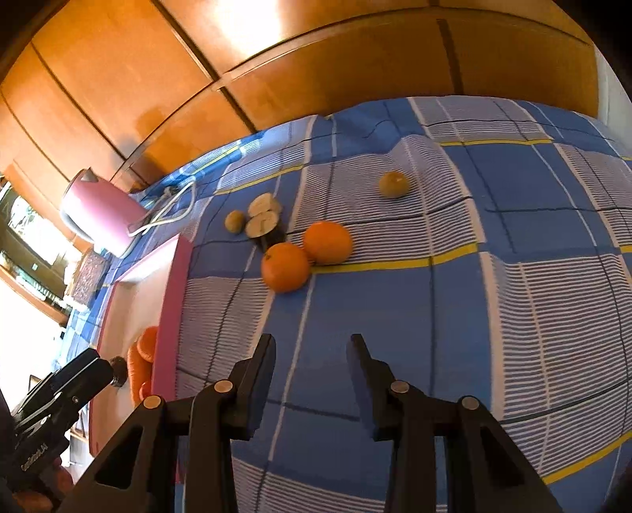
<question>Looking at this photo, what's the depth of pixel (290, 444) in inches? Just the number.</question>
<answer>5.1</answer>
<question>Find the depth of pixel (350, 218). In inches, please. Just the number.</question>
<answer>8.6</answer>
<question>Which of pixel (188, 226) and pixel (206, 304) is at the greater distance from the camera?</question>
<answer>pixel (188, 226)</answer>
